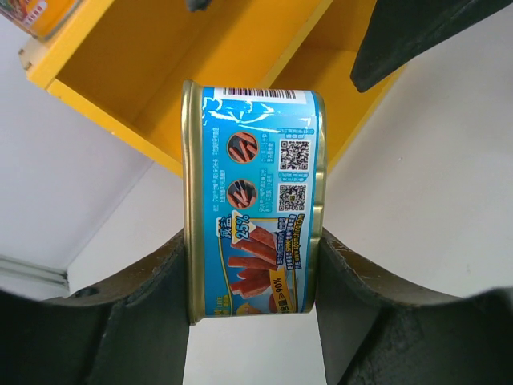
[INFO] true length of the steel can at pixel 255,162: 83 mm
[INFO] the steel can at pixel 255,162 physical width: 50 mm
